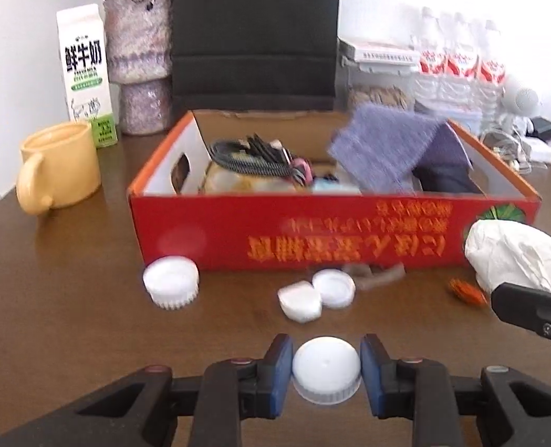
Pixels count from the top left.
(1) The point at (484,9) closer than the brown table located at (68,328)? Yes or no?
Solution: No.
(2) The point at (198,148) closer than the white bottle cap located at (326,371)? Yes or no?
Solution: No.
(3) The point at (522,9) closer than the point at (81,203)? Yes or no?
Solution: No.
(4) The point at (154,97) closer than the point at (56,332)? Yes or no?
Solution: No.
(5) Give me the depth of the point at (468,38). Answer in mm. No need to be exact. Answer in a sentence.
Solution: Measured from the camera, the point at (468,38) is 576 mm away.
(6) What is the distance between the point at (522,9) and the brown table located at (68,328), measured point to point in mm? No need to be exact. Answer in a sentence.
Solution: The real-world distance between the point at (522,9) and the brown table located at (68,328) is approximately 835 mm.
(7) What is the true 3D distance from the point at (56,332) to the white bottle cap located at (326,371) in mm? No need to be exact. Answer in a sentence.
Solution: From the point at (56,332) to the white bottle cap located at (326,371) it is 221 mm.
